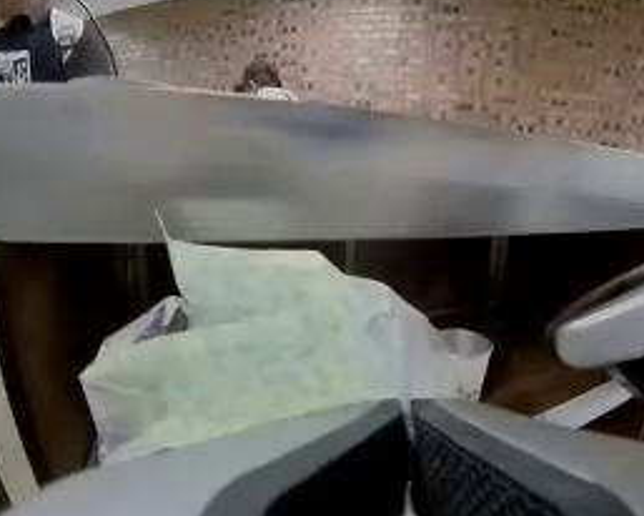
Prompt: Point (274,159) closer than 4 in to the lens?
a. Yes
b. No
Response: b.

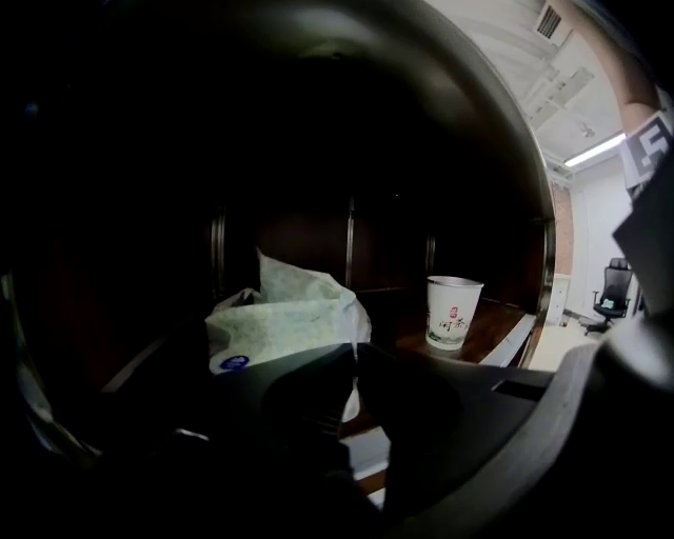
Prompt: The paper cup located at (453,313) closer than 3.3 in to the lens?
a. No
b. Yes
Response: a.

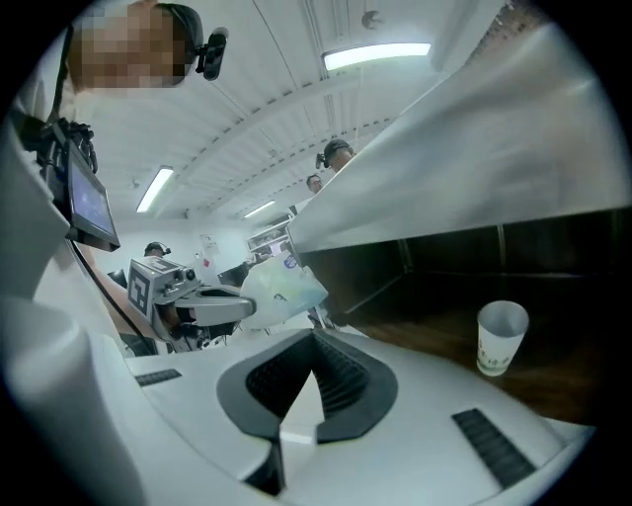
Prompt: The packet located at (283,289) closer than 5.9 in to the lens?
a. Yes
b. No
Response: b.

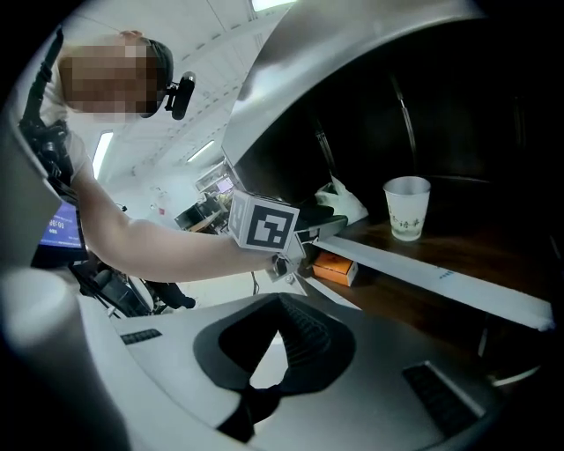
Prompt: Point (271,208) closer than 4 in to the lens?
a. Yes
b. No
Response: b.

